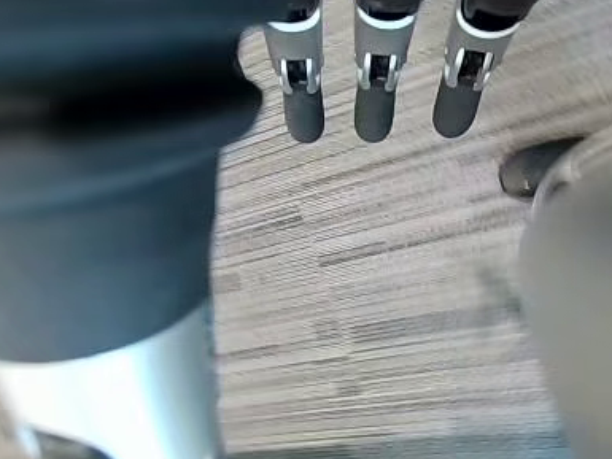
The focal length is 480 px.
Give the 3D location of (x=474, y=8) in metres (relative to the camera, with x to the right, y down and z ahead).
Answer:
(0.038, -0.050, 0.109)

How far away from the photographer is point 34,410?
77 millimetres

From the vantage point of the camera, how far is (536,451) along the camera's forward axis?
58.9cm

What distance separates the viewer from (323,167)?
64.3 cm

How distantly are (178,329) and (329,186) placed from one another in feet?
1.875

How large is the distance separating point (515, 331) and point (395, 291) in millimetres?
160

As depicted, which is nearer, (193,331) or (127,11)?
(127,11)

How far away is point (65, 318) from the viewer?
0.229 feet

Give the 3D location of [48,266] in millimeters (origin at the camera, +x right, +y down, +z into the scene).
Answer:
(-33, 5, 65)

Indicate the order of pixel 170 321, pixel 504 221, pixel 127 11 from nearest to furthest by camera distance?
pixel 127 11, pixel 170 321, pixel 504 221

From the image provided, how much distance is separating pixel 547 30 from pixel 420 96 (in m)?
0.150

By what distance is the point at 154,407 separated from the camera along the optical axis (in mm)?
88

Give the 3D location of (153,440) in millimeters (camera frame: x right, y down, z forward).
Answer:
(-30, 42, 95)

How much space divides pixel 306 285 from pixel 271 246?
75mm

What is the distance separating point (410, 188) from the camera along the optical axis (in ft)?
1.969

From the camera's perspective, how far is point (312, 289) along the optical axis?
2.248 feet

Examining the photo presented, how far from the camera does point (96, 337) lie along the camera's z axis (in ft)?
0.240

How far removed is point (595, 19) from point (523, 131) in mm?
129

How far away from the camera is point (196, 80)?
0.204ft

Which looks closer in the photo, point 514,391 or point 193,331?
point 193,331

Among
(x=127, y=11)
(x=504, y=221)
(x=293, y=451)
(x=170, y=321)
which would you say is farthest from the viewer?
(x=293, y=451)

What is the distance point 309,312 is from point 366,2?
0.600m

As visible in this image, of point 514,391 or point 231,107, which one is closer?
point 231,107
